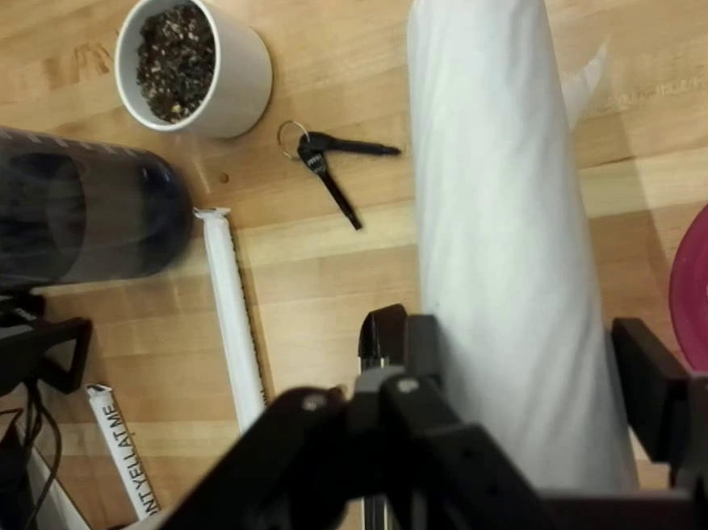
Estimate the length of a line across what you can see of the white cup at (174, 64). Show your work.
Actual span ≈ 9.3 cm
Opposite edges: (115, 58), (271, 76)
Span in the image = √((271 − 115)² + (76 − 58)²) = 157 px
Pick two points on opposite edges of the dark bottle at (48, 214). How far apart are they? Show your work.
Actual span ≈ 8.4 cm
Opposite edges: (48, 135), (48, 285)
Span in the image = 285 − 135 = 150 px
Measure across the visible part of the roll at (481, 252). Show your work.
Actual span ≈ 4.7 cm
Opposite edges: (419, 264), (588, 233)
Span in the image = √((588 − 419)² + (264 − 233)²) = 172 px
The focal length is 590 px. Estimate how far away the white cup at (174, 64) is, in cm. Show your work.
Distance = focal length × actual span ÷ span in the image = 590 × 9.3 ÷ 157 = 34.9 cm
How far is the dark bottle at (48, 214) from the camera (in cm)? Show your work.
Distance = focal length × actual span ÷ span in the image = 590 × 8.4 ÷ 150 = 33.0 cm
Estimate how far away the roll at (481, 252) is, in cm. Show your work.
Distance = focal length × actual span ÷ span in the image = 590 × 4.7 ÷ 172 = 16.1 cm
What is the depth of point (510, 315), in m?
0.146
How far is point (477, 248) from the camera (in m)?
0.153
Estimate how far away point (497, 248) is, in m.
0.152
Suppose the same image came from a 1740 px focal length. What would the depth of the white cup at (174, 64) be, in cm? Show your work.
Distance = focal length × actual span ÷ span in the image = 1740 × 9.3 ÷ 157 = 103.1 cm
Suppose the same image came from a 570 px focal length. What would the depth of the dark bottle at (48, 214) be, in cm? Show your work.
Distance = focal length × actual span ÷ span in the image = 570 × 8.4 ÷ 150 = 31.9 cm
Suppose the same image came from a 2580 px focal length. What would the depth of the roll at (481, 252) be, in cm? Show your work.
Distance = focal length × actual span ÷ span in the image = 2580 × 4.7 ÷ 172 = 70.5 cm
